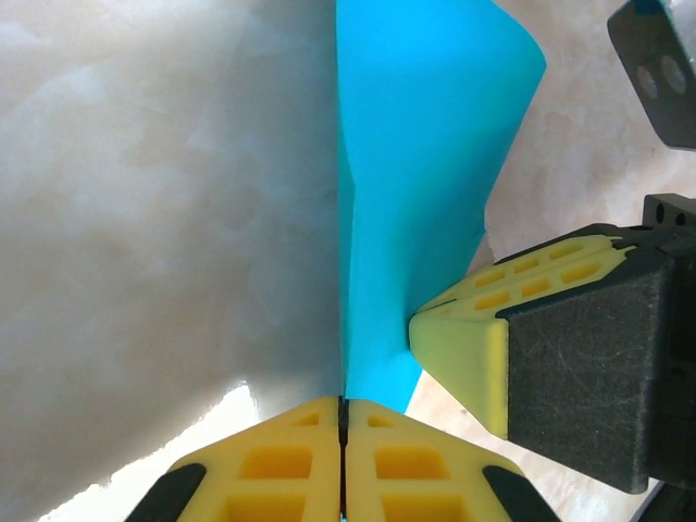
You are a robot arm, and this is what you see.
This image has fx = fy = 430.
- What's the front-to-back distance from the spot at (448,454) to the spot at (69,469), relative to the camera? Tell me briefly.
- From the viewpoint, the spot at (69,469) is farther than the spot at (448,454) by approximately 0.026m.
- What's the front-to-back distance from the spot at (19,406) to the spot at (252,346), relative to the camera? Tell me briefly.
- From the viewpoint, the spot at (252,346) is farther than the spot at (19,406) by approximately 0.027m.
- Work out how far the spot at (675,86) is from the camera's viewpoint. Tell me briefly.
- The distance between the lens and the spot at (675,86) is 0.107m.
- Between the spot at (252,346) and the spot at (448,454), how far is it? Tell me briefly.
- Going straight from the spot at (448,454) to the spot at (252,346) covers 0.062m.
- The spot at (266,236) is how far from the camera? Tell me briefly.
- From where the picture was taken, the spot at (266,236) is about 0.113m away.
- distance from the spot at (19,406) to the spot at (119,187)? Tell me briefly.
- The distance separating the spot at (19,406) and the spot at (119,187) is roughly 0.050m.
